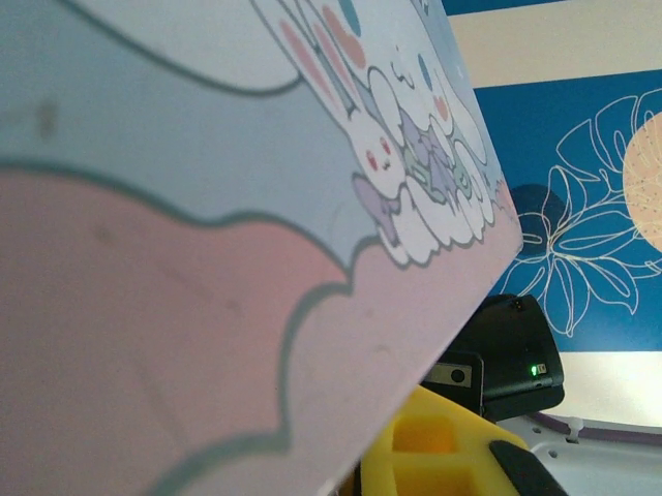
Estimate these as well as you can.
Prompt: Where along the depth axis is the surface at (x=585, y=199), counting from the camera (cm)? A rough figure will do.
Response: 62 cm

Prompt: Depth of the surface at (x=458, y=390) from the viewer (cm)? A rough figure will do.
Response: 19 cm

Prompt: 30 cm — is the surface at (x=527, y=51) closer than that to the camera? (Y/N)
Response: N

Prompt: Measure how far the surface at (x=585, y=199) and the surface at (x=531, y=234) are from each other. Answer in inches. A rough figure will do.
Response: 4 in

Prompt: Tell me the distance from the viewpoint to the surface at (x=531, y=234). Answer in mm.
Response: 636 mm

